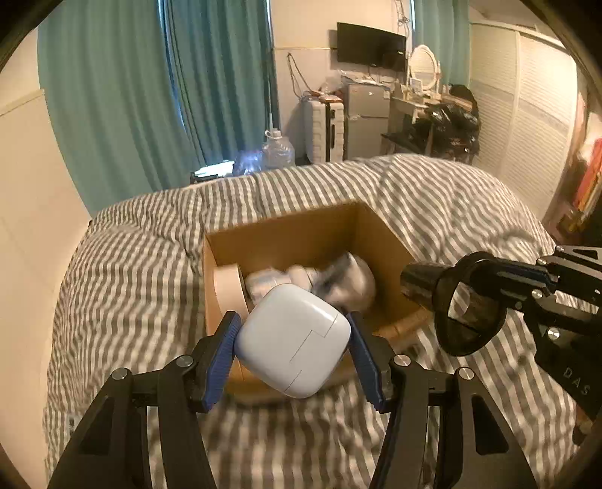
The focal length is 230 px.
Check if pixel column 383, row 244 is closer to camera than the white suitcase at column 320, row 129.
Yes.
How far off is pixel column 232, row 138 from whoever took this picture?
201.7 cm.
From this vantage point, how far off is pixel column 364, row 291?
26.6 cm.
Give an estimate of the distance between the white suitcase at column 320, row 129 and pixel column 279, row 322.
190.6 cm.
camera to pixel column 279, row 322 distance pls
10.0 cm.
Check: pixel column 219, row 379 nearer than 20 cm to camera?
Yes.
